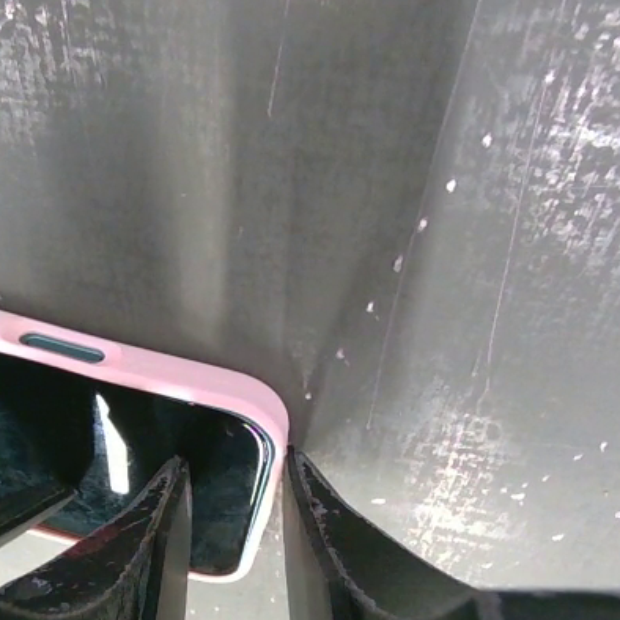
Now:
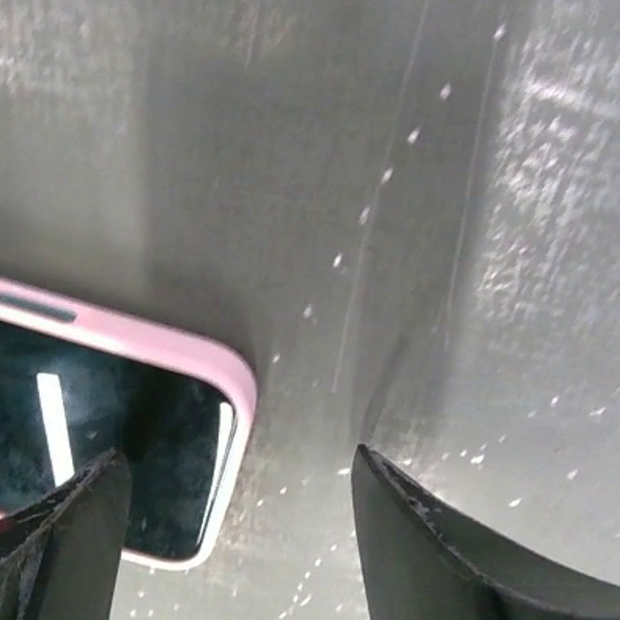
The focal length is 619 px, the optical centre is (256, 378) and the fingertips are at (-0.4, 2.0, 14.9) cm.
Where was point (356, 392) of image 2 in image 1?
[392, 428]
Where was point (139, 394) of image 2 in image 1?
[171, 427]
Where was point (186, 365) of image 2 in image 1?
[214, 401]
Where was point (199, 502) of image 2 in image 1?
[235, 524]
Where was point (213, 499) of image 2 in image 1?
[250, 521]
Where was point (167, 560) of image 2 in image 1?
[208, 575]
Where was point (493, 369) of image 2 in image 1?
[537, 412]
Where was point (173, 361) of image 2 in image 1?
[201, 397]
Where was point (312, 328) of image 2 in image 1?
[345, 369]
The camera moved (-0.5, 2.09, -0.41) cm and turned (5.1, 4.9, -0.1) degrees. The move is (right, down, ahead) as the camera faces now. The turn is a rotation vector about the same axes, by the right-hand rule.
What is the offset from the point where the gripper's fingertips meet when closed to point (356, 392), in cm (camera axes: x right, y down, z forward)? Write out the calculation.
In image 1: (392, 428)
Lens distortion: small
Without the rotation = (392, 428) rotated by (-5.1, -4.9, 0.1) degrees = (338, 483)
Disparity in y = 483 − 392 = 91 px
Pixels from centre = 483 − 378 = 105 px
Depth = (focal length × move down − pixels from centre × move ahead) ÷ disparity = (619 × 2.09 − 105 × (-0.41)) ÷ 91 = (1293.71 − (-43.05)) ÷ 91 = 1336.76 ÷ 91 = 14.7 cm
Right of the camera = (x − centre x) × depth ÷ focal length = (356 − 256) × 14.7 ÷ 619 = 2.4 cm
Down from the camera = (y − centre y) × depth ÷ focal length = (392 − 378) × 14.7 ÷ 619 = 0.3 cm
Offset = (right, down, depth) − fingertips = (2.4, 0.3, 14.7) − (-0.4, 2.0, 14.9) = (2.8, -1.7, -0.2) cm
Between the fingers? maybe
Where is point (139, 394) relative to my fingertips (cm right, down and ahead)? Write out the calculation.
In image 1: (171, 427)
Lens distortion: small
Without the rotation = (171, 427) rotated by (-5.1, -4.9, 0.1) degrees = (115, 484)
Disparity in y = 484 − 394 = 90 px
Pixels from centre = 484 − 378 = 106 px
Depth = (focal length × move down − pixels from centre × move ahead) ÷ disparity = (619 × 2.09 − 106 × (-0.41)) ÷ 90 = (1293.71 − (-43.46)) ÷ 90 = 1337.17 ÷ 90 = 14.9 cm
Right of the camera = (x − centre x) × depth ÷ focal length = (139 − 256) × 14.9 ÷ 619 = -2.8 cm
Down from the camera = (y − centre y) × depth ÷ focal length = (394 − 378) × 14.9 ÷ 619 = 0.4 cm
Offset = (right, down, depth) − fingertips = (-2.8, 0.4, 14.9) − (-0.4, 2.0, 14.9) = (-2.4, -1.6, 0.0) cm
Between the fingers? maybe
